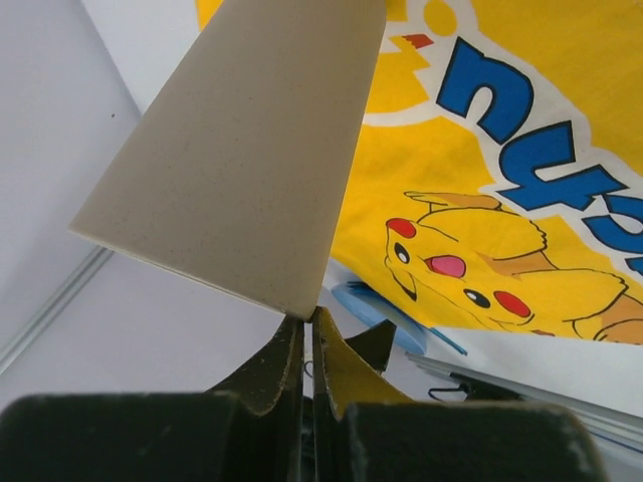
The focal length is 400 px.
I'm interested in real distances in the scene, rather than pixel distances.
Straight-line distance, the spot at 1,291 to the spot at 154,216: 27.7 in.
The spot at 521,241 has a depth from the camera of 10.3 in.
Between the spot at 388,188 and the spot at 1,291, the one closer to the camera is the spot at 388,188.
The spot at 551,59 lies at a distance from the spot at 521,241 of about 5.6 in.
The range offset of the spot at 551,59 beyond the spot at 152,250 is 1.6 in.
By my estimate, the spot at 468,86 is 7.2 in from the camera.
